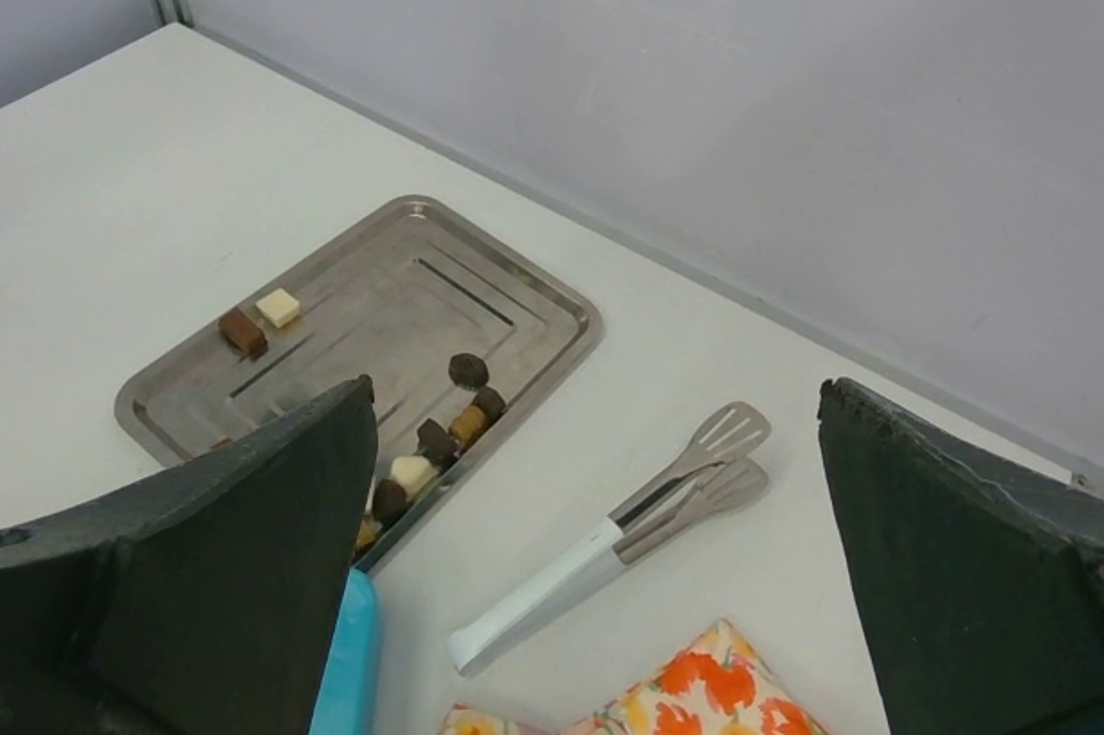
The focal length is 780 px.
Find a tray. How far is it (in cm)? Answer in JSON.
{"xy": [413, 289], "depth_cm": 73.1}
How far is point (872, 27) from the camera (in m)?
0.579
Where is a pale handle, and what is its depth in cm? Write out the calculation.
Position in the image: (588, 564)
Endpoints: (454, 665), (621, 540)
Size in pixels = √((621 - 454)² + (665 - 540)²) = 209 px
Physical size ≈ 14.2 cm
Distance = focal length × physical size / size in pixels = 780 × 14.2 / 209 = 53.0 cm
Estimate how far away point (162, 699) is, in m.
0.077
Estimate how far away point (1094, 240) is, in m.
0.601
